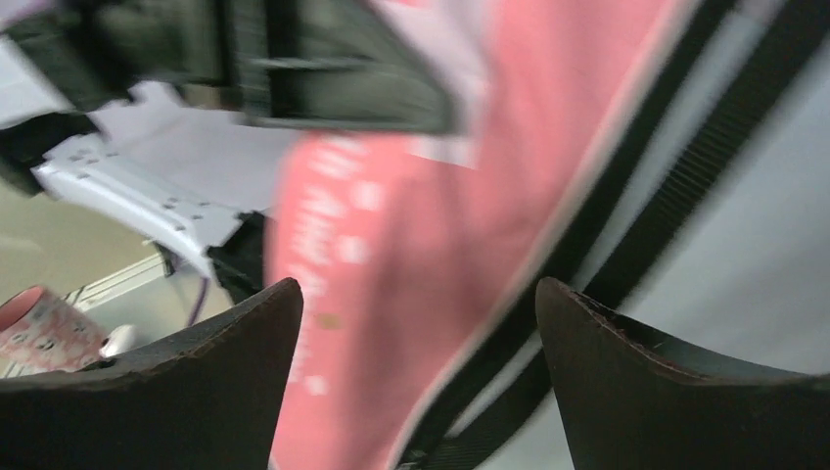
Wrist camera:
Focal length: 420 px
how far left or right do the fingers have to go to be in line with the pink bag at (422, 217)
right: 0.2 centimeters
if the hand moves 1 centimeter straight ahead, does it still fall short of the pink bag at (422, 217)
yes
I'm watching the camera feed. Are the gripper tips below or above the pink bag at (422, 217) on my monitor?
below
